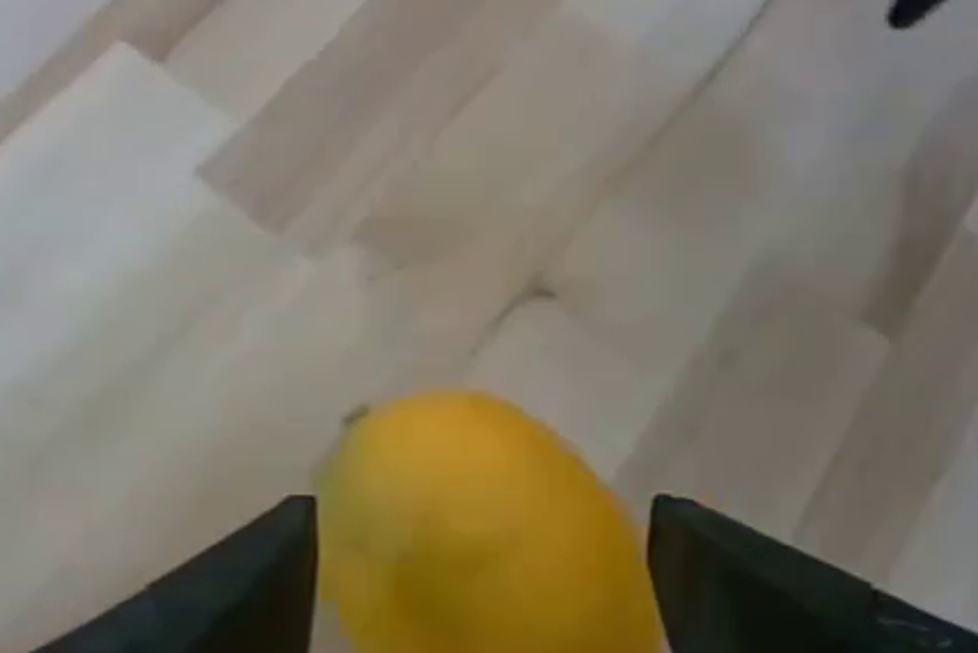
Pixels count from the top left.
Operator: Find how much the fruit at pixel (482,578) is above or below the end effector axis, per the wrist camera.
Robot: Jog 12 mm down.
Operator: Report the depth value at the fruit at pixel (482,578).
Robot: Its depth is about 117 mm.
